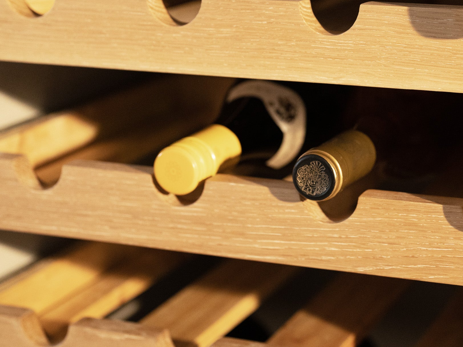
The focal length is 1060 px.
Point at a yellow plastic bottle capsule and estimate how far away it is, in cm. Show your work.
Pixel: (195, 158)
Opposite edges: (157, 181), (235, 135)
Span in pixels = sqrt((235 - 157)**2 + (181 - 135)**2) = 91 px
Physical span ~ 4.3 cm
Distance = focal length * physical span / span in pixels = 1060 * 4.3 / 91 = 50.1 cm
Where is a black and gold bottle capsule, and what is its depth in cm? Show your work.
Pixel: (333, 165)
Opposite edges: (296, 188), (372, 142)
Span in pixels = sqrt((372 - 296)**2 + (188 - 142)**2) = 89 px
Physical span ~ 4.1 cm
Distance = focal length * physical span / span in pixels = 1060 * 4.1 / 89 = 48.8 cm
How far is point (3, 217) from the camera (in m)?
0.539
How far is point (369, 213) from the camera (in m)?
0.486
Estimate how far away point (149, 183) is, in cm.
51.3
